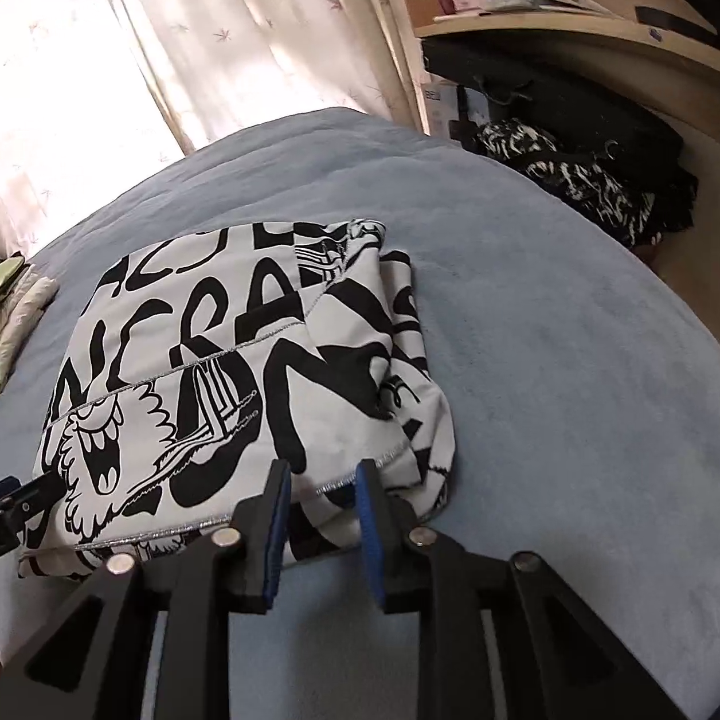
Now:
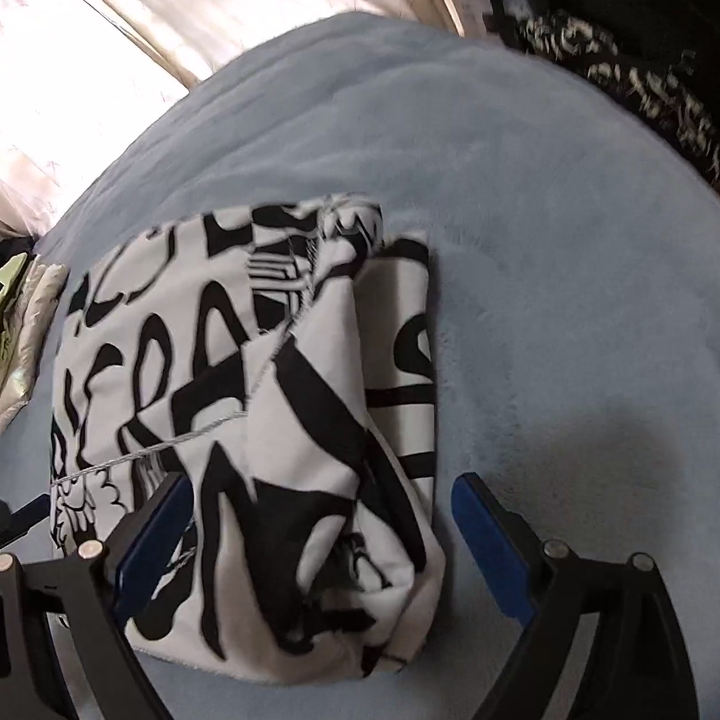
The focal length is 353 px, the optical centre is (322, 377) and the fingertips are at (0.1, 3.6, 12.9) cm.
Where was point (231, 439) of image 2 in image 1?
[295, 334]
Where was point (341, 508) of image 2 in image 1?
[385, 356]
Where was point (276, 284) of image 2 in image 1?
[315, 264]
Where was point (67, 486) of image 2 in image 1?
[87, 411]
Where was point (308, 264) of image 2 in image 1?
[338, 254]
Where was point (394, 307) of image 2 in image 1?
[392, 283]
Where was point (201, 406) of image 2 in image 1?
[263, 324]
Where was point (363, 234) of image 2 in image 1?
[379, 234]
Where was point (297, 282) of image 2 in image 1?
[329, 265]
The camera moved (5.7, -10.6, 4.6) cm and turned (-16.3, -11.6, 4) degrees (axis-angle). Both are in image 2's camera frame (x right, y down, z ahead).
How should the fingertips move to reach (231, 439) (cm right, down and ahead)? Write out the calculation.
Same point in image 1: (295, 334)
Lens distortion: small
With the camera's turn undone = (295, 334) rotated by (16.3, 11.6, -4) degrees = (361, 224)
Shift in y = 224 - 439 = -215 px
Pixels from centre = 224 - 377 = -153 px
Depth = (focal length * move down - pixels from centre * move ahead) / shift = (353 * (-10.6) - (-153) * 4.6) / (-215) = (-3741.8 - (-703.8)) / (-215) = -3038 / (-215) = 14.1 cm
Right of the camera = (x - centre x) * depth / focal length = (231 - 322) * 14.1 / 353 = -3.6 cm
Down from the camera = (y - centre y) * depth / focal length = (439 - 377) * 14.1 / 353 = 2.5 cm
From the fingertips = (right, down, depth) - fingertips = (-3.6, 2.5, 14.1) - (0.1, 3.6, 12.9) = (-3.7, -1.1, 1.2) cm
If I closed now, would that point be between the fingertips? maybe
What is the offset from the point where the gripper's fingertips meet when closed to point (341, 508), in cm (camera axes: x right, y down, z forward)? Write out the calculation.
Same point in image 1: (385, 356)
Lens distortion: small
With the camera's turn undone = (385, 356) rotated by (16.3, 11.6, -4) degrees = (464, 238)
Shift in y = 238 - 508 = -270 px
Pixels from centre = 238 - 377 = -139 px
Depth = (focal length * move down - pixels from centre * move ahead) / shift = (353 * (-10.6) - (-139) * 4.6) / (-270) = (-3741.8 - (-639.4)) / (-270) = -3102.4 / (-270) = 11.5 cm
Right of the camera ~ 0.6 cm
Down from the camera ~ 4.5 cm
From the fingertips = (right, down, depth) - fingertips = (0.6, 4.5, 11.5) - (0.1, 3.6, 12.9) = (0.5, 0.9, -1.4) cm
If I closed now, would that point be between the fingertips? yes
